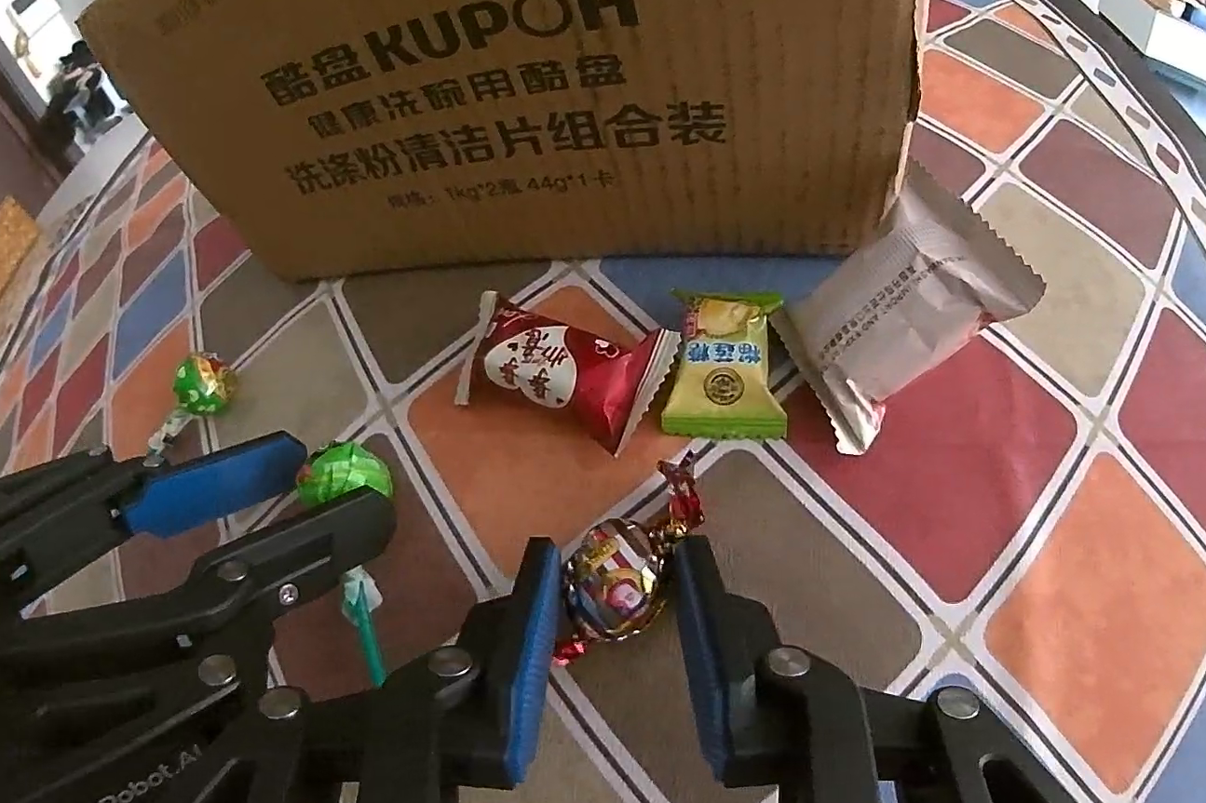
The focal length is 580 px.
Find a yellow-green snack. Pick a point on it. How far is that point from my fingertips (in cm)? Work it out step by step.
Where the fingertips would meet: at (621, 558), depth ~ 12.9 cm
Yellow-green snack: at (719, 398), depth ~ 13.7 cm
Ahead = object depth - fingertip depth = 13.7 - 12.9 = 0.8 cm
Right of the fingertips ~ 2.4 cm
Down from the fingertips ~ -3.7 cm
Distance = sqrt(ahead**2 + right**2 + down**2) = sqrt(0.8**2 + 2.4**2 + (-3.7)**2) = 4.5 cm
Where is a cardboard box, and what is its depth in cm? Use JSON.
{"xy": [517, 7], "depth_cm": 9.9}
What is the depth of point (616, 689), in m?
0.117
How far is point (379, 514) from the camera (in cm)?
13.0
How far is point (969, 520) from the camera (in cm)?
11.7
